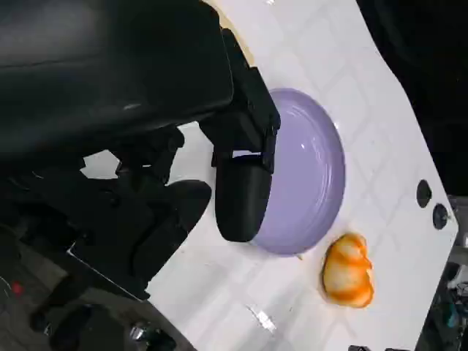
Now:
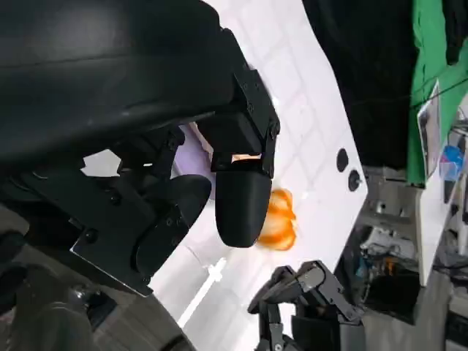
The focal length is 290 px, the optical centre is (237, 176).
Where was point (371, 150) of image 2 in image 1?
[457, 178]
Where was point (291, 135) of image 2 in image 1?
[360, 170]
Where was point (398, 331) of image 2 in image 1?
out of view
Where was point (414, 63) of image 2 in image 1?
out of view
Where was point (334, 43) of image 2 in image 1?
[402, 63]
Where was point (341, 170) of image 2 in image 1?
[422, 206]
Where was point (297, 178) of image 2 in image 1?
[371, 218]
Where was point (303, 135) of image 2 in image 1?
[374, 170]
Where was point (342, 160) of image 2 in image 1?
[423, 194]
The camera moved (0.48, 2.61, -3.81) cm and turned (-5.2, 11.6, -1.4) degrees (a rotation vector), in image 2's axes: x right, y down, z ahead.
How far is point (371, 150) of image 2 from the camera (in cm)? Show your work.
In image 1: (457, 178)
Lens distortion: small
Without the rotation = (457, 178) rotated by (5.2, -11.6, 1.4) degrees = (376, 157)
Shift in y = 157 − 150 = 7 px, too small to triangulate
Depth by eye ≈ 97.1 cm
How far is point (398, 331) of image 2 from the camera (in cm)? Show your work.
In image 1: out of view, so can't triangulate
Depth by eye ≈ 217.4 cm
